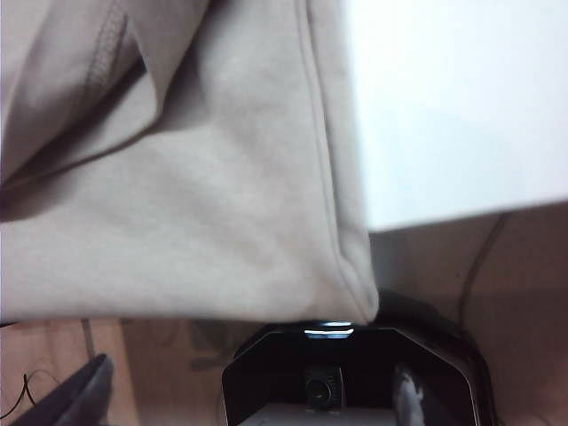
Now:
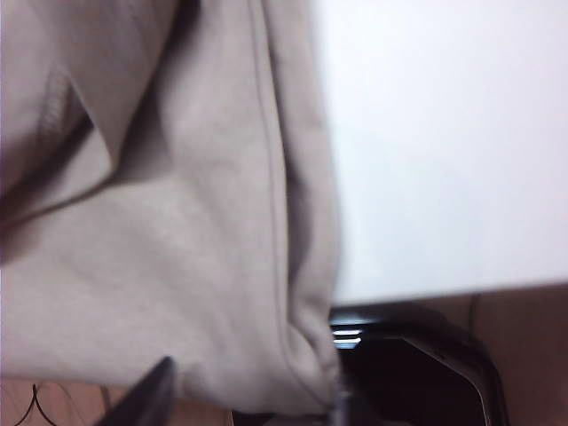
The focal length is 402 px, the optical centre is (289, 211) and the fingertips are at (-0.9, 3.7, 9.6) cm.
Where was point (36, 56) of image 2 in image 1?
[90, 15]
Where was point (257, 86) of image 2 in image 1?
[299, 39]
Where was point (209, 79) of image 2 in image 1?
[254, 34]
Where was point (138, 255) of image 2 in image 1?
[172, 196]
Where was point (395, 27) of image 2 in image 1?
out of view
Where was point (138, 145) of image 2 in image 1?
[176, 97]
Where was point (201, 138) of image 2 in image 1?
[246, 86]
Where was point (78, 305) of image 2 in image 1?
[112, 246]
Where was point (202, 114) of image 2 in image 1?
[248, 65]
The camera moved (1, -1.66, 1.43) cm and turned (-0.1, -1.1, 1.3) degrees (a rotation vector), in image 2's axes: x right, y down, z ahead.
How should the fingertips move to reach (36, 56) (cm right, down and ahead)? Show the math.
In image 1: (90, 15)
Lens distortion: small
Corrected for the turn = (90, 15) rotated by (0.1, 1.1, -1.3) degrees = (95, 20)
Parallax in x = 95 − 36 = 59 px
Pixels from centre = 95 − 289 = -194 px
Depth = (focal length × move right − pixels from centre × move ahead) ÷ parallax = (402 × 1 − (-194) × 1.43) ÷ 59 = (402 − (-277.42)) ÷ 59 = 679.42 ÷ 59 = 11.5 cm
Right of the camera = (x − centre x) × depth ÷ focal length = (36 − 289) × 11.5 ÷ 402 = -7.2 cm
Down from the camera = (y − centre y) × depth ÷ focal length = (56 − 211) × 11.5 ÷ 402 = -4.4 cm
Offset = (right, down, depth) − fingertips = (-7.2, -4.4, 11.5) − (-0.9, 3.7, 9.6) = (-6.3, -8.1, 1.9) cm
Between the fingers? no
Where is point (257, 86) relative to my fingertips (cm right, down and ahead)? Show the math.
In image 1: (299, 39)
Lens distortion: small
Corrected for the turn = (299, 39) rotated by (0.1, 1.1, -1.3) degrees = (303, 38)
Parallax in y = 38 − 86 = -48 px
Pixels from centre = 38 − 211 = -173 px
Depth = (focal length × move down − pixels from centre × move ahead) ÷ parallax = (402 × (-1.66) − (-173) × 1.43) ÷ (-48) = (-667.32 − (-247.39)) ÷ (-48) = -419.93 ÷ (-48) = 8.7 cm
Right of the camera = (x − centre x) × depth ÷ focal length = (257 − 289) × 8.7 ÷ 402 = -0.7 cm
Down from the camera = (y − centre y) × depth ÷ focal length = (86 − 211) × 8.7 ÷ 402 = -2.7 cm
Offset = (right, down, depth) − fingertips = (-0.7, -2.7, 8.7) − (-0.9, 3.7, 9.6) = (0.2, -6.4, -0.9) cm
Between the fingers? no
